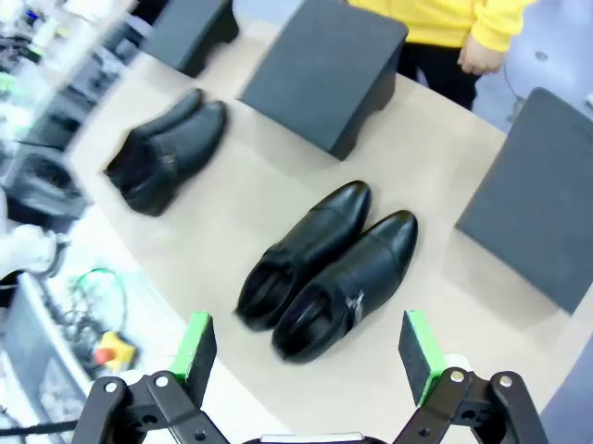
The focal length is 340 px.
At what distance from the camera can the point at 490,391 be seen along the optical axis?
3.38 inches

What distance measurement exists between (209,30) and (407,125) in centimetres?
46.9

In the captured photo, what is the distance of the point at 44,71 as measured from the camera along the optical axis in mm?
1427

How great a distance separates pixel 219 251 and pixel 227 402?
33.5cm

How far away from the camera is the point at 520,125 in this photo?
36.8 centimetres

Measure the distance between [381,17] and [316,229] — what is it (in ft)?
1.181

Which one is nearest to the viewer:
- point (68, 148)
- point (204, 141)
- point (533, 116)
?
point (533, 116)

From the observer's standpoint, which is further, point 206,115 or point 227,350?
point 206,115

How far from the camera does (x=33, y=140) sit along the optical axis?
4.496 ft

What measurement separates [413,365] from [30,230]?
0.871 m

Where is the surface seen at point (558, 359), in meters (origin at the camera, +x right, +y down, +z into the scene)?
(0.379, 0.191, 0.358)

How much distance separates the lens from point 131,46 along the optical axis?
181.3cm

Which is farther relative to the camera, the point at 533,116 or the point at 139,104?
the point at 139,104

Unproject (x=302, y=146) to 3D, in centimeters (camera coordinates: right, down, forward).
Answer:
(0.8, -14.2, 57.3)

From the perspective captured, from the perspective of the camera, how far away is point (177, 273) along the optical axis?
1.913 ft

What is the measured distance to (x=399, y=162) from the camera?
1.686ft

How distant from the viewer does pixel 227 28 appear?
2.163 feet

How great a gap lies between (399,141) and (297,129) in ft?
0.551

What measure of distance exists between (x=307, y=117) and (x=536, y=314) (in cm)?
46.1

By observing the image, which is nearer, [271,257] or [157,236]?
[271,257]

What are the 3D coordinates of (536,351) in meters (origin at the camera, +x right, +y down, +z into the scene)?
(0.341, 0.176, 0.374)

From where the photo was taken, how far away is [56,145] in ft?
5.501

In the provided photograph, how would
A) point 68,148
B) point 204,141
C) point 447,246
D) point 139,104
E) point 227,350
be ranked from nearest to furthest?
point 447,246 < point 227,350 < point 204,141 < point 139,104 < point 68,148
